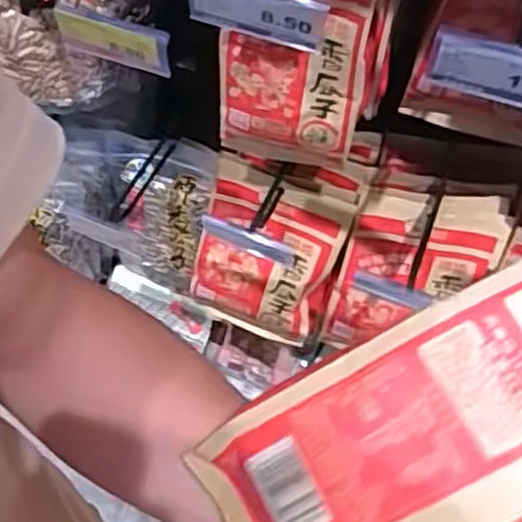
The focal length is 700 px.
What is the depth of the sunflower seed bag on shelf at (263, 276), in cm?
86.2
